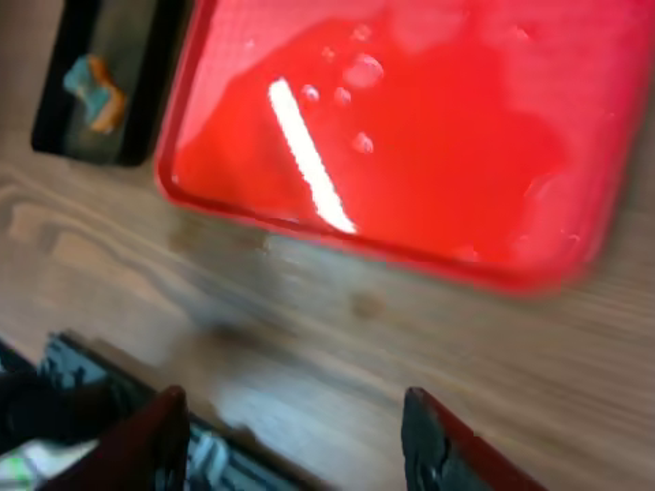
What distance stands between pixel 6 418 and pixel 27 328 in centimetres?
29.6

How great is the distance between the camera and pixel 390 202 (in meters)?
0.362

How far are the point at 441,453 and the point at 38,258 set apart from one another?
0.646 m

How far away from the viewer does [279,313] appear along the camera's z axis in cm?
39.7

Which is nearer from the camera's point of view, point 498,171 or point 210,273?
point 498,171

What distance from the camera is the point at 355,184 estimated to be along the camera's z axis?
1.238 feet

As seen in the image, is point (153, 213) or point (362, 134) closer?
point (362, 134)

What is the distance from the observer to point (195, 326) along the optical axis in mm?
437

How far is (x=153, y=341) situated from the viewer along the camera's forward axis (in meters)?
0.460

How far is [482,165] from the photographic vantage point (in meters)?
0.335

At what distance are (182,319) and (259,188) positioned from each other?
0.519ft

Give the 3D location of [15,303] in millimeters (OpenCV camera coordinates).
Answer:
(-434, 81, 582)

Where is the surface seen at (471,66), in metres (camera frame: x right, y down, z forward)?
(0.110, -0.138, 0.347)

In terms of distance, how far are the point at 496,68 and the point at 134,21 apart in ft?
1.448

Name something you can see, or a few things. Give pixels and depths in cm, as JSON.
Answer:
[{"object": "red tray", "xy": [408, 123], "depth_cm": 36.4}]

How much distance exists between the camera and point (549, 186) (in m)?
0.314

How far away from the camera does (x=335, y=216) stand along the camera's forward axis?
382 mm

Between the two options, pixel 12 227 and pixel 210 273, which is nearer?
pixel 210 273
